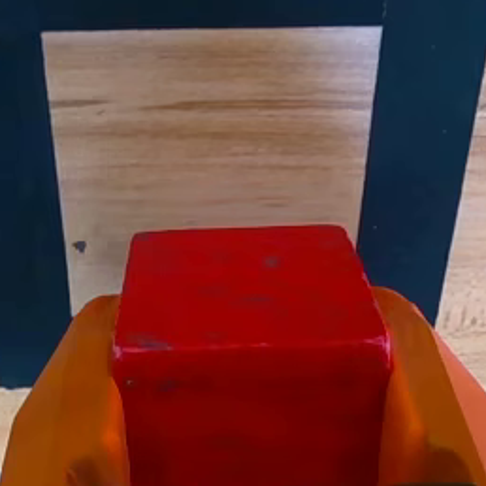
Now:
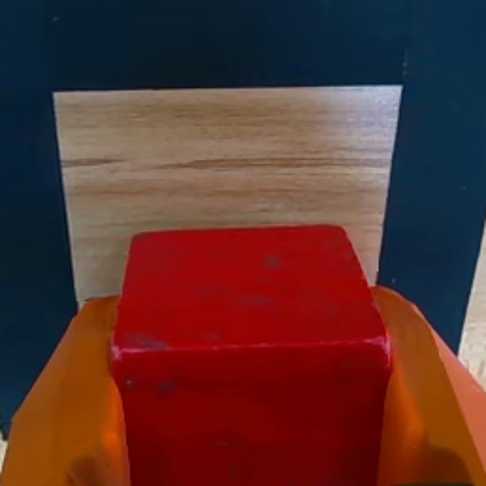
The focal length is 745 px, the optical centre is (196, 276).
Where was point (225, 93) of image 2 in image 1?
[208, 33]
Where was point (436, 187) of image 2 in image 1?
[416, 130]
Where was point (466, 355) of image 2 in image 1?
[448, 303]
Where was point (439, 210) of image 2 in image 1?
[420, 153]
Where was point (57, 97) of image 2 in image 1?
[45, 36]
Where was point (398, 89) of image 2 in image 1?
[378, 30]
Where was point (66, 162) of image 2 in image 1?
[54, 103]
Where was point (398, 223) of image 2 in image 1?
[380, 166]
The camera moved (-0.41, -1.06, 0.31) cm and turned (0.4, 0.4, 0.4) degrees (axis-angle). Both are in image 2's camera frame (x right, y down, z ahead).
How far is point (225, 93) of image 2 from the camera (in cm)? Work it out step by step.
In image 1: (208, 33)
Lens distortion: small
Corrected for the turn = (208, 33) rotated by (-0.4, -0.4, -0.4) degrees = (201, 39)
Parallax in y = 39 - 93 = -54 px
Pixels from centre = 39 - 276 = -237 px
Depth = (focal length * move down - pixels from centre * move ahead) / parallax = (745 * (-1.06) - (-237) * 0.31) / (-54) = (-789.7 - (-73.47)) / (-54) = -716.23 / (-54) = 13.3 cm
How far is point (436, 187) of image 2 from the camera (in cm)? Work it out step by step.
In image 1: (416, 130)
Lens distortion: small
Corrected for the turn = (416, 130) rotated by (-0.4, -0.4, -0.4) degrees = (409, 134)
Parallax in y = 134 - 187 = -53 px
Pixels from centre = 134 - 276 = -142 px
Depth = (focal length * move down - pixels from centre * move ahead) / parallax = (745 * (-1.06) - (-142) * 0.31) / (-53) = (-789.7 - (-44.02)) / (-53) = -745.68 / (-53) = 14.1 cm
